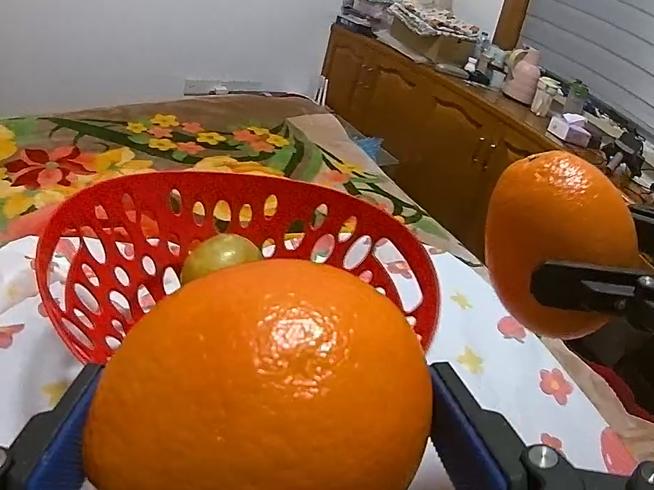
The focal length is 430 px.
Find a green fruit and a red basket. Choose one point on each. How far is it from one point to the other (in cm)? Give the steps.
Green fruit: pixel (229, 250), depth ≈ 31.5 cm
Red basket: pixel (142, 222), depth ≈ 34.1 cm
Difference in the image plane ≈ 7.7 cm
Depth difference = 34.1 − 31.5 = 2.6 cm
Total distance = √(difference in the image plane² + depth difference²) = √(7.7² + 2.6²) = 8.1 cm
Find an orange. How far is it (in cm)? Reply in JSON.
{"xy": [260, 419], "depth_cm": 7.4}
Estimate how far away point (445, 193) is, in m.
1.644
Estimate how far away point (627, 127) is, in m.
1.231
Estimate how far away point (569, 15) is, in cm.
133.3
